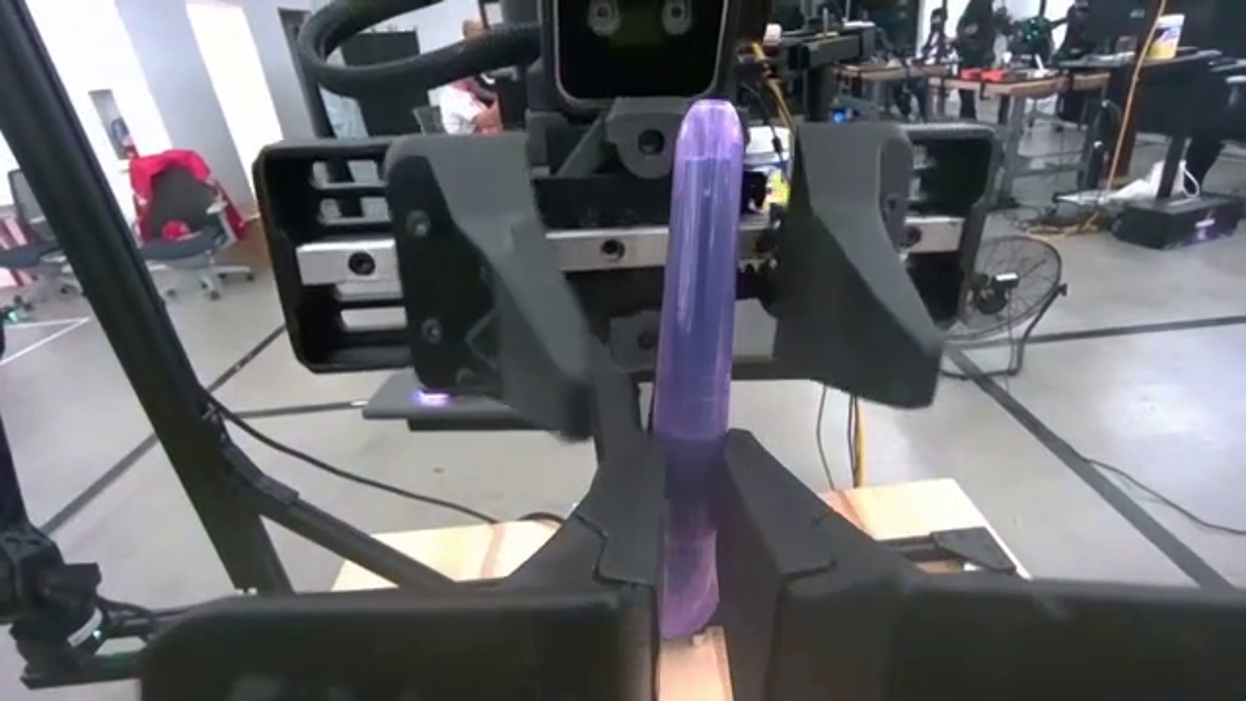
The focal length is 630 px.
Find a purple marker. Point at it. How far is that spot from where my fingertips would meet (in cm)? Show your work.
Where the fingertips would meet: at (678, 461), depth ≈ 10.9 cm
Purple marker: at (703, 250), depth ≈ 9.8 cm
Forward = object depth - fingertip depth = 9.8 - 10.9 = -1.1 cm
Right of the fingertips ≈ 0.3 cm
Down from the fingertips ≈ -3.5 cm
Distance = √(forward² + right² + down²) = √((-1.1)² + 0.3² + (-3.5)²) = 3.7 cm
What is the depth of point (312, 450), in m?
2.620
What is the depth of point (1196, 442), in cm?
209.0
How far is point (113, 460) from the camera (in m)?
2.698
